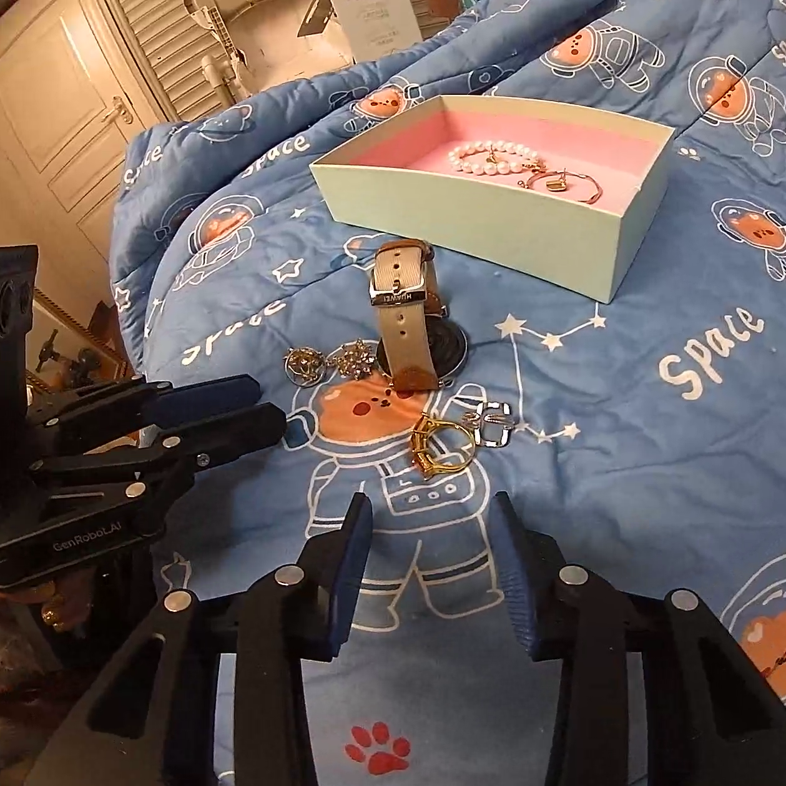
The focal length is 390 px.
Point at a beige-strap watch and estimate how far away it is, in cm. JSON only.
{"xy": [403, 280], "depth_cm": 12.3}
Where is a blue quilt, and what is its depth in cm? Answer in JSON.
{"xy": [722, 432], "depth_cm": 11.6}
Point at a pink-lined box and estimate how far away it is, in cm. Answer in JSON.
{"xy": [393, 178], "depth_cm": 17.9}
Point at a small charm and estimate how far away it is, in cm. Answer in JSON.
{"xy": [303, 364], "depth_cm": 17.6}
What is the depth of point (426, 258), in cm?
13.0
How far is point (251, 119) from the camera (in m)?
0.27
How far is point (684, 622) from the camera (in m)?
0.06
